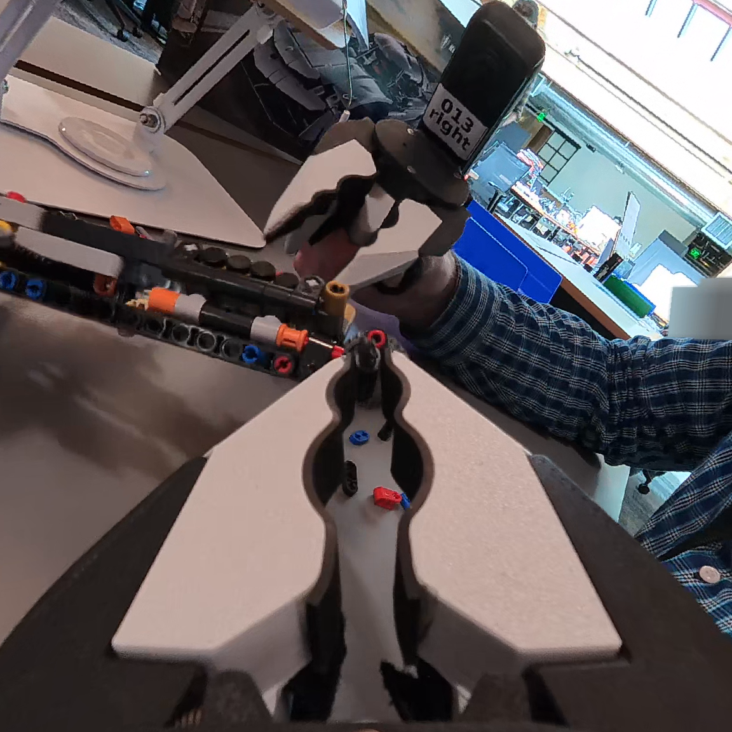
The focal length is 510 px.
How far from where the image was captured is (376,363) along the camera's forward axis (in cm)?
14.1

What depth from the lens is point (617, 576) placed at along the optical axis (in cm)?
7.0

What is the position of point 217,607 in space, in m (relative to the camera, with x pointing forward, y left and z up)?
(0.066, 0.020, -0.032)

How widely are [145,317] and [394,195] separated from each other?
207 mm

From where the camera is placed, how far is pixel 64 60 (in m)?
0.50

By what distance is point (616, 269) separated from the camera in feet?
10.36

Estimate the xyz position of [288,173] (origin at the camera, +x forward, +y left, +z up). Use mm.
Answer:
(678, 98, 241)

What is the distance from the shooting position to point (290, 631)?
66mm

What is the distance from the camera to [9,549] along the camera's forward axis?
15.2 centimetres

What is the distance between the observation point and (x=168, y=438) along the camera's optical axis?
0.22 metres

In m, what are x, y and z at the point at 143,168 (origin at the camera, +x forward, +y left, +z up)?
(0.393, 0.163, 0.143)

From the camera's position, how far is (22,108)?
1.182 ft

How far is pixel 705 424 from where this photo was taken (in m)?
0.44
